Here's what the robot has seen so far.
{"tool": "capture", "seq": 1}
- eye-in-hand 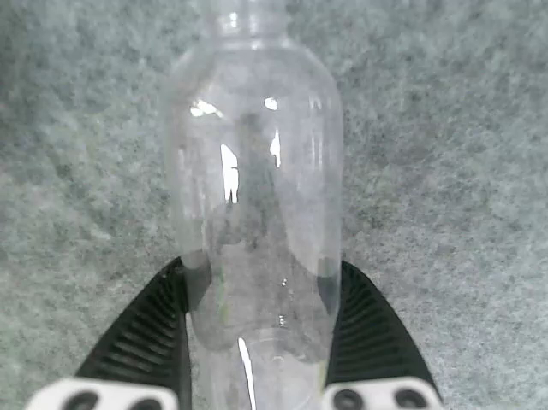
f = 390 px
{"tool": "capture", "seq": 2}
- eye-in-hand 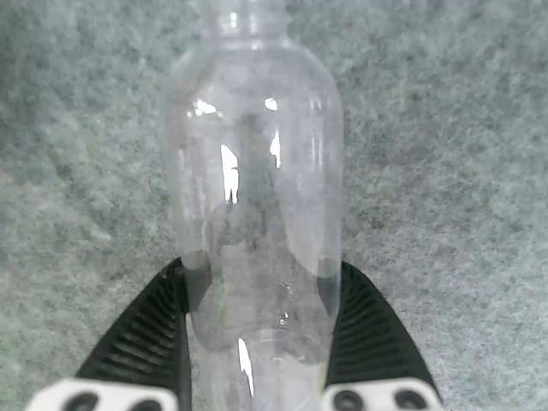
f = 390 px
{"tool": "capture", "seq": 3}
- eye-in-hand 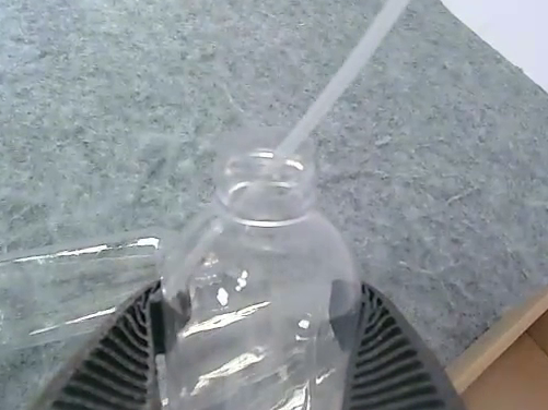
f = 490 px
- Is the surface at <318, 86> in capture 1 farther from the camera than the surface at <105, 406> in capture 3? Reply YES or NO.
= YES
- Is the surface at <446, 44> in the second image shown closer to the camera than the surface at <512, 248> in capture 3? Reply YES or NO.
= YES
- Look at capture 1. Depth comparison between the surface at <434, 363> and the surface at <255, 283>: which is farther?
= surface at <434, 363>
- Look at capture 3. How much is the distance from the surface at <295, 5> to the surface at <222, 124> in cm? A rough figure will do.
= 14
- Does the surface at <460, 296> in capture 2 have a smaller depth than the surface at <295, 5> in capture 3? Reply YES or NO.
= YES
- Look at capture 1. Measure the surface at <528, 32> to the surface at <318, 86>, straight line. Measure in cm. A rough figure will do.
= 6
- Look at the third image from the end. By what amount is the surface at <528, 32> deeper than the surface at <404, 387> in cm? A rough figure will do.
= 3
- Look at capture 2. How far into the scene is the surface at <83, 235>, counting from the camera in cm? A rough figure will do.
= 12
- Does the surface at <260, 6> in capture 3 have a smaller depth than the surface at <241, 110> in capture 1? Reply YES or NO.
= NO
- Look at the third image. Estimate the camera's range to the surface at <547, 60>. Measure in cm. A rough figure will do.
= 39
